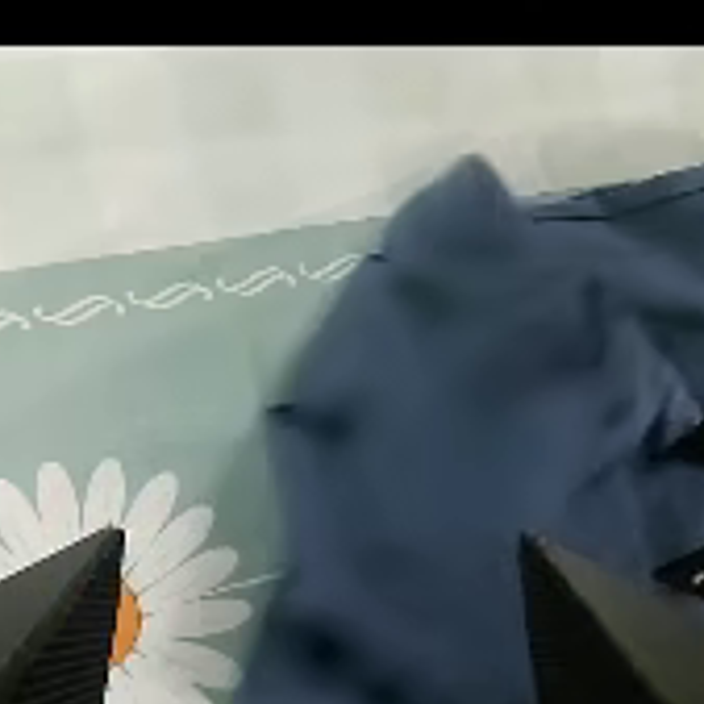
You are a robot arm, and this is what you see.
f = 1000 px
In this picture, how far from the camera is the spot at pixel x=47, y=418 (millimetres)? 360 millimetres
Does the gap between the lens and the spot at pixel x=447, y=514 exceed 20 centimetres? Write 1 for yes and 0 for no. 1
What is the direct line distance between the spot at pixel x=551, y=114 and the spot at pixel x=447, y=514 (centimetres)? 18.5 centimetres
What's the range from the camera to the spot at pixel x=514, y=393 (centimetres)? 42.3 centimetres
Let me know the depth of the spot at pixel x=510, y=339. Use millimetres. 422 millimetres
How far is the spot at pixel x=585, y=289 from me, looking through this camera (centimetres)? 43.3 centimetres
